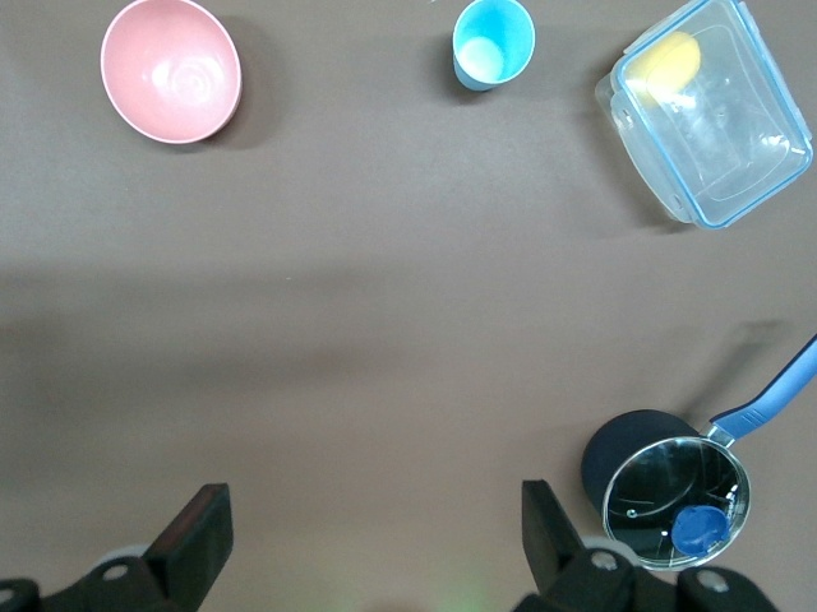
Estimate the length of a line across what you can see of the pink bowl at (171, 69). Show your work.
Physical span ≈ 13.3 cm
Edges: (102, 72), (240, 72)
Span in the image = 240 - 102 = 138 px
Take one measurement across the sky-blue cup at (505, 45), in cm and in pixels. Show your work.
Physical span ≈ 8.4 cm
Edges: (453, 45), (534, 45)
Span in the image = 534 - 453 = 81 px
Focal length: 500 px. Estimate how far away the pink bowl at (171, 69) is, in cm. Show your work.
Depth = focal length * physical span / span in the image = 500 * 13.3 / 138 = 48.2 cm
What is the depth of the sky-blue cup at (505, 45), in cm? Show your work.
Depth = focal length * physical span / span in the image = 500 * 8.4 / 81 = 51.9 cm
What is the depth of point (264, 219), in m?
0.564
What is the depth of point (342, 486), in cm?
63.5
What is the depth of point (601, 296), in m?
0.590
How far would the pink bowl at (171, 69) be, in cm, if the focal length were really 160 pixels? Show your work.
Depth = focal length * physical span / span in the image = 160 * 13.3 / 138 = 15.4 cm
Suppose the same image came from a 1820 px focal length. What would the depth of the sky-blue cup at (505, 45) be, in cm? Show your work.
Depth = focal length * physical span / span in the image = 1820 * 8.4 / 81 = 188.7 cm
